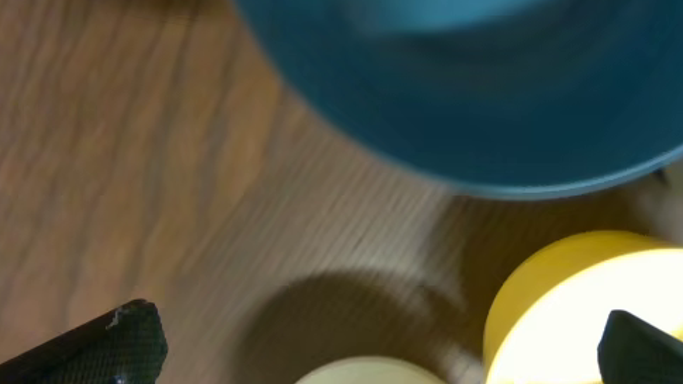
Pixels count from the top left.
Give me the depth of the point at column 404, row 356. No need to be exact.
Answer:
22 centimeters
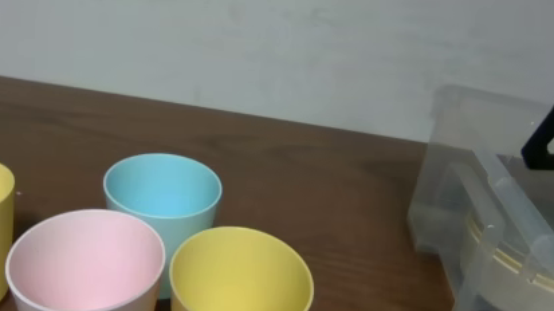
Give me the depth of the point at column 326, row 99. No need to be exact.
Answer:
60 centimeters
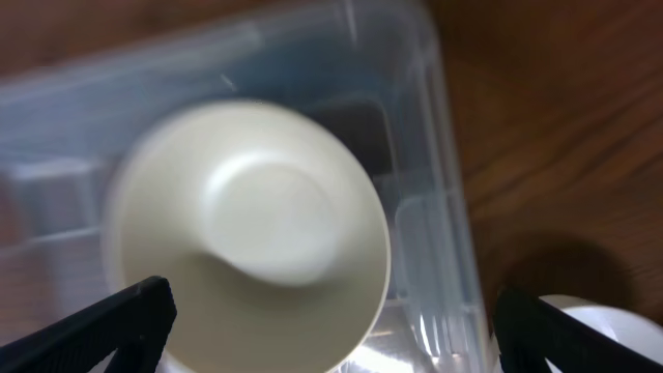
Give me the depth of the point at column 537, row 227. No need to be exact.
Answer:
26 centimeters
